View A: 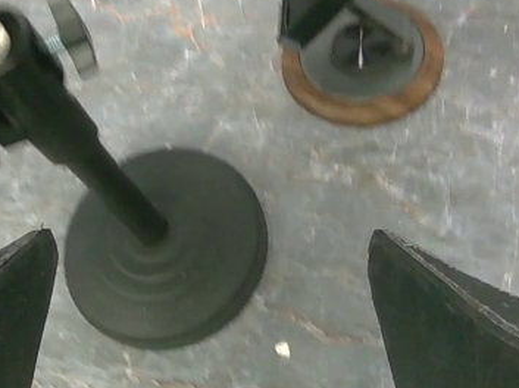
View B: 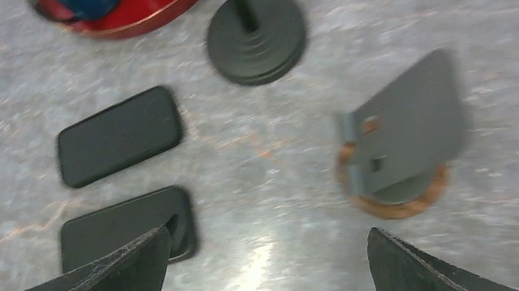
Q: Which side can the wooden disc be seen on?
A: right
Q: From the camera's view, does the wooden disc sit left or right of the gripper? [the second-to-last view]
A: right
